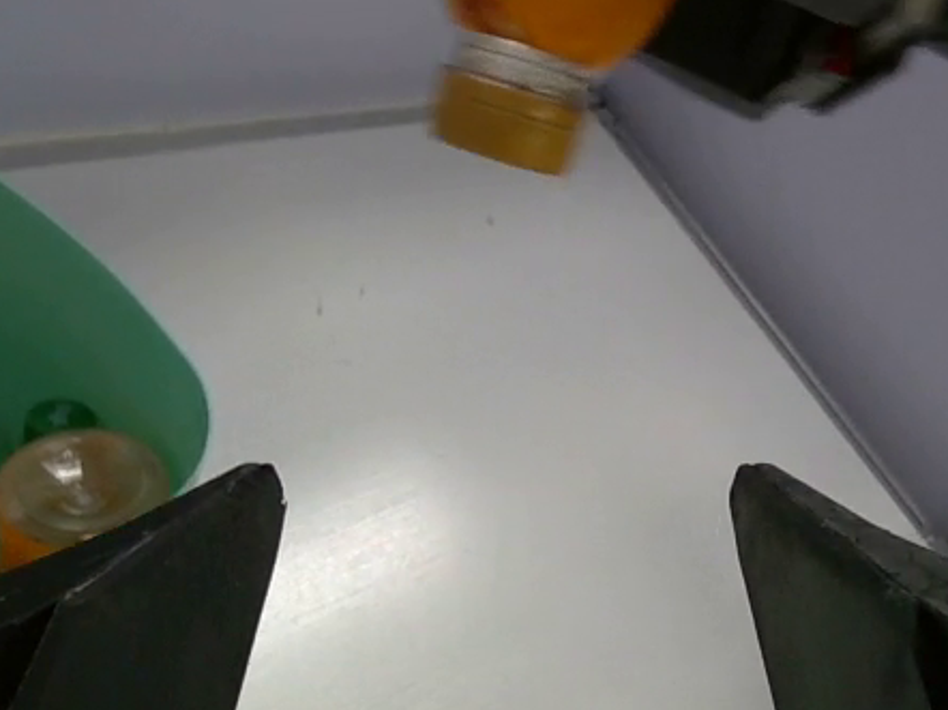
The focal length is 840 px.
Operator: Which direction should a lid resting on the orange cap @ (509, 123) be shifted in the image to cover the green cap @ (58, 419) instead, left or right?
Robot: Left
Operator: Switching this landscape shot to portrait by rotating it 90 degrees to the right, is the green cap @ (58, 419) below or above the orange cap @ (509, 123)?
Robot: Above
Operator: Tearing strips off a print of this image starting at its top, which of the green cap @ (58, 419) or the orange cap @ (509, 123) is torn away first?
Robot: The orange cap
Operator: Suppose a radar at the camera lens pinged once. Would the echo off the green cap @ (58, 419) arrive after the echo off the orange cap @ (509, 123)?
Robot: Yes
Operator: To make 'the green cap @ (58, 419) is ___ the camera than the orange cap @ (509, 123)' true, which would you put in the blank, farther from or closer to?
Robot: Farther from
